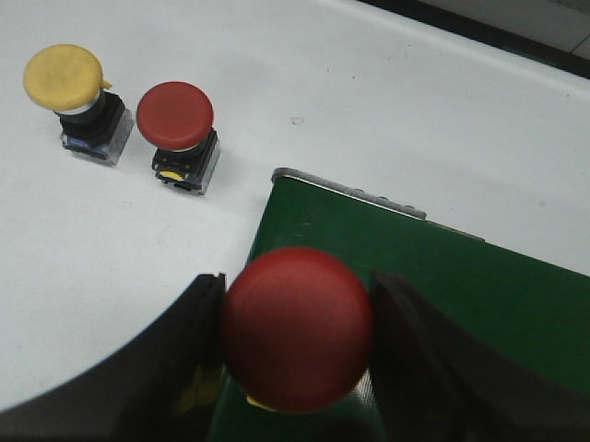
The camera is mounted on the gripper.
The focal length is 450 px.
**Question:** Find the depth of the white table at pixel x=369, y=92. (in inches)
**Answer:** About 13.0 inches from the camera.

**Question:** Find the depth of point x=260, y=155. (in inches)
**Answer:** About 12.1 inches from the camera.

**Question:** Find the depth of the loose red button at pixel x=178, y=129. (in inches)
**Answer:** About 8.9 inches from the camera.

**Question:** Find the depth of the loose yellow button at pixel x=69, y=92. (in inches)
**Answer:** About 9.0 inches from the camera.

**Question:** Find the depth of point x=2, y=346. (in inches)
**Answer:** About 10.1 inches from the camera.

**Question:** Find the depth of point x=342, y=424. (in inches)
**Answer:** About 7.8 inches from the camera.

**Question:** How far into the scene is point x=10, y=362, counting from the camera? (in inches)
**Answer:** 10.0 inches.

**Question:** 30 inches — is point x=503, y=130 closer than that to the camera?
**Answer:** yes

